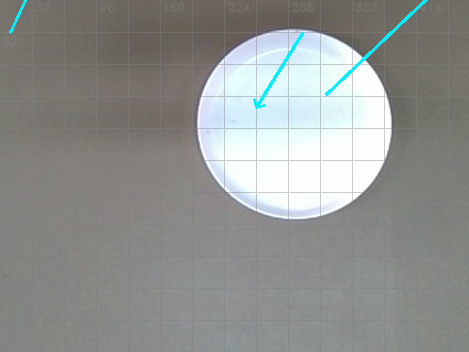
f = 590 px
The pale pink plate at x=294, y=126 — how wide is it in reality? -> 18.7 centimeters
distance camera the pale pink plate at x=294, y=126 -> 57.6 centimeters
